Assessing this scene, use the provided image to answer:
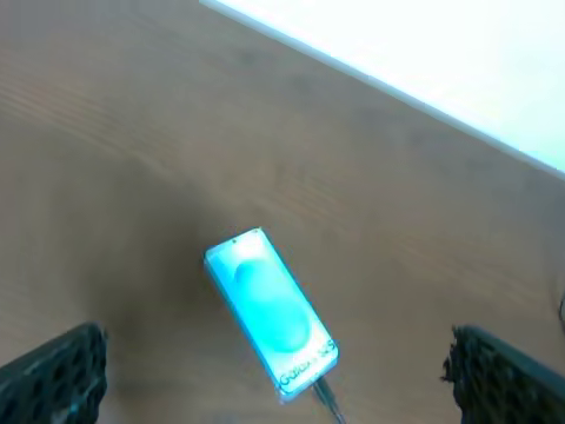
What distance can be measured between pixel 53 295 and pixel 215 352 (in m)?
0.133

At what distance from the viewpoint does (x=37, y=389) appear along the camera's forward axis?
7.1 cm

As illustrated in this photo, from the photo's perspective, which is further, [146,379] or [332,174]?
[332,174]

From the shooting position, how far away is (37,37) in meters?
0.408

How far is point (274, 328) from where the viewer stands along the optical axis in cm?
33.5

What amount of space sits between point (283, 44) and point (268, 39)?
0.075 feet

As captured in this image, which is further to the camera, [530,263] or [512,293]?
[530,263]

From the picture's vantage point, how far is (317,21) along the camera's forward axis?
1.900 feet

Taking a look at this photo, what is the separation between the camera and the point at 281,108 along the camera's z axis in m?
0.505

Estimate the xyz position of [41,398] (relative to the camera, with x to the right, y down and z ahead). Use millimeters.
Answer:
(-47, 36, 73)

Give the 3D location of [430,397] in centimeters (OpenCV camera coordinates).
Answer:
(14.3, 18.0, 36.9)

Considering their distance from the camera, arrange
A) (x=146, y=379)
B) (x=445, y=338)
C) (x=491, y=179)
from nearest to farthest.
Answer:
1. (x=146, y=379)
2. (x=445, y=338)
3. (x=491, y=179)

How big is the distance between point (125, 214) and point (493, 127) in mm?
647

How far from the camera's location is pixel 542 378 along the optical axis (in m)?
0.067

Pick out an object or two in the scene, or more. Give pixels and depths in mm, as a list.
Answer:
- phone (273, 311): 343 mm

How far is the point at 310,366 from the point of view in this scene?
1.077ft

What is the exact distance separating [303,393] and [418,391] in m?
0.124

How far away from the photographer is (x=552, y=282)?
0.544 metres
